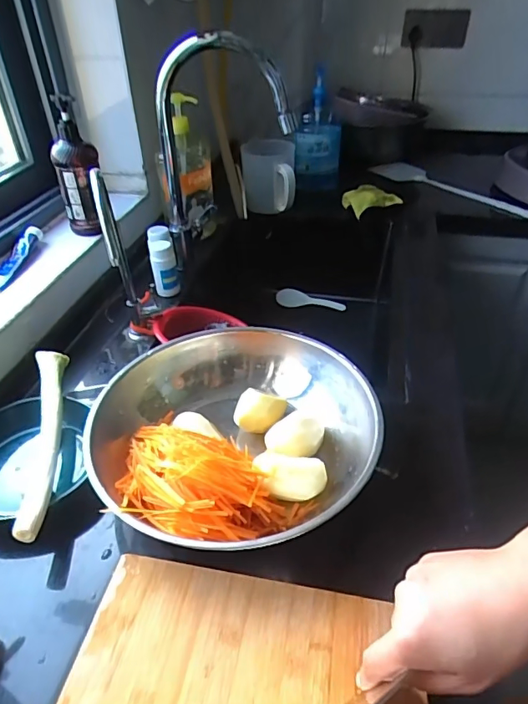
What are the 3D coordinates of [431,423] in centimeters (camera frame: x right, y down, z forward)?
(20.0, 8.5, 58.0)

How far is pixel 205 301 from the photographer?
1.20m

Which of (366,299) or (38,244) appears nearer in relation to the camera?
(38,244)

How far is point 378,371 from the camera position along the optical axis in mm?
1174

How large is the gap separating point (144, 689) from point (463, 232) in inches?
43.38

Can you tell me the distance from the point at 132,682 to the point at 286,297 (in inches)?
36.16

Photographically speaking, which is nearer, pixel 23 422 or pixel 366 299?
pixel 23 422

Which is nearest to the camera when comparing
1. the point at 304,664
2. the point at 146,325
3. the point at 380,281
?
the point at 304,664

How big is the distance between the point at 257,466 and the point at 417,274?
32.01 inches

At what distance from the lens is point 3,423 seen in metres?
0.59

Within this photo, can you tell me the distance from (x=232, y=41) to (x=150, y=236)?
0.33m

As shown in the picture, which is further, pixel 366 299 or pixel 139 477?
pixel 366 299

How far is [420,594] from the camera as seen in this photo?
0.31 meters

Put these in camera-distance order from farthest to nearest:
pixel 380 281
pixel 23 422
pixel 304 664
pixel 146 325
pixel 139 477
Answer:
pixel 380 281, pixel 146 325, pixel 23 422, pixel 139 477, pixel 304 664

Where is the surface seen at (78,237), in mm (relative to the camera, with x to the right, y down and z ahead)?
(-333, -206, 873)

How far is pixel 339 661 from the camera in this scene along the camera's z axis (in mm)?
382

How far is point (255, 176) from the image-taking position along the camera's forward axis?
1.06 m

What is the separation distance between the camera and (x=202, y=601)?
16.60 inches

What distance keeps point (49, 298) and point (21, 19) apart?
41.6 centimetres

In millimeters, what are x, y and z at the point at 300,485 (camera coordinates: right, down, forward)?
(37, 137, 498)

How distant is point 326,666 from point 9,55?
0.91m

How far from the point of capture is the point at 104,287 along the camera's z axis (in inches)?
32.65

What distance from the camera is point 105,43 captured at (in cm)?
72.8
